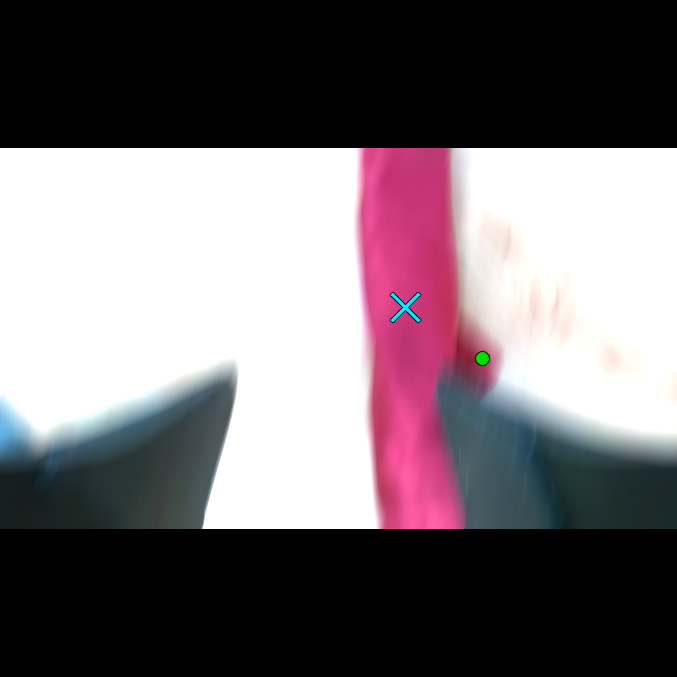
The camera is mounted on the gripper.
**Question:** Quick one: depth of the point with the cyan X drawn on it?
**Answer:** 210 mm

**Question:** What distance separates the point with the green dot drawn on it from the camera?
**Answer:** 211 mm

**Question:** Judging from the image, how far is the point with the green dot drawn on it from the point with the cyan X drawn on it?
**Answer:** 58 mm

